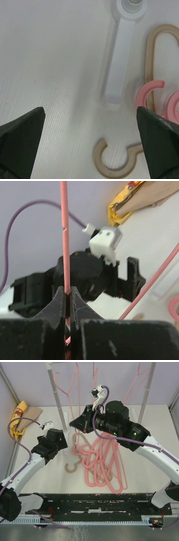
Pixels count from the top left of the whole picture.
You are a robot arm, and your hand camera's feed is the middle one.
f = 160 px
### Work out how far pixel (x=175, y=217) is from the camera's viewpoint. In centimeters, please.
63.0 cm.

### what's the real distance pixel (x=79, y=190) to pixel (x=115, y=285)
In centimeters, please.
46.9 cm.

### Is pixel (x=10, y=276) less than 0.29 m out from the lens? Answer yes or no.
No.

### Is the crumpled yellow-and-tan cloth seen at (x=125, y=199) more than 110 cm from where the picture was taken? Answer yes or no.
No.

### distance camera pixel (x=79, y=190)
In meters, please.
0.642 m.

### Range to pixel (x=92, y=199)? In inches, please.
27.5 in.

